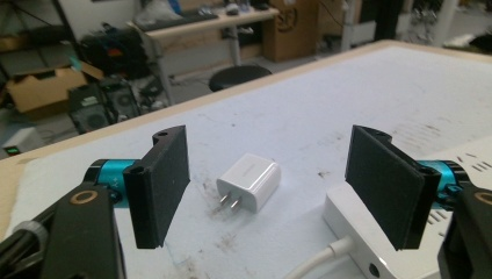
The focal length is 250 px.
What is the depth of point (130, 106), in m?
1.560
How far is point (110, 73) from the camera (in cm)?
246.9
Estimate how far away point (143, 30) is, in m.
1.298
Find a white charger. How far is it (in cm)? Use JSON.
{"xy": [250, 181], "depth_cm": 23.8}
